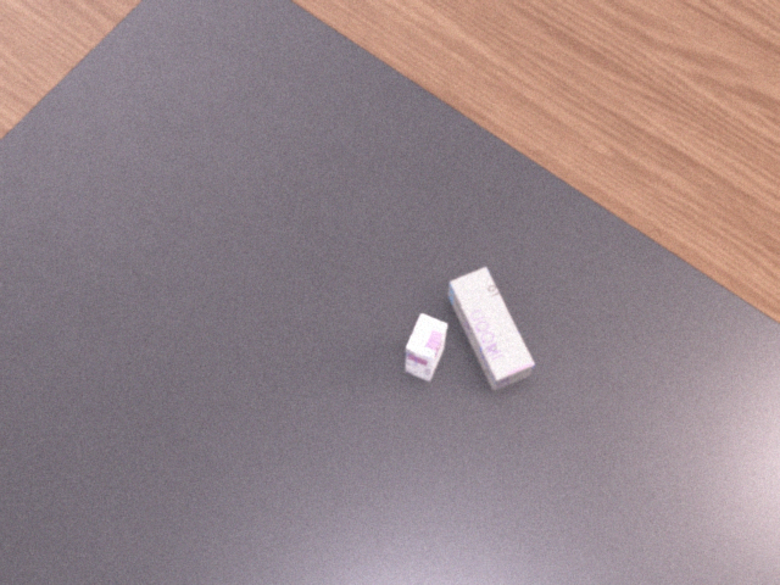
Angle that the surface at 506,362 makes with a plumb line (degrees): 90 degrees
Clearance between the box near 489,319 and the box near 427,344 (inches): 0.8 in
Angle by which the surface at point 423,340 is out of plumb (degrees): 90 degrees
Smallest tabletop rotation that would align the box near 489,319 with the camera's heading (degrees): 22 degrees
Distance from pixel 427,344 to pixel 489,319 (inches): 2.5 in
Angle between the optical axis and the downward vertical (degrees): 21 degrees
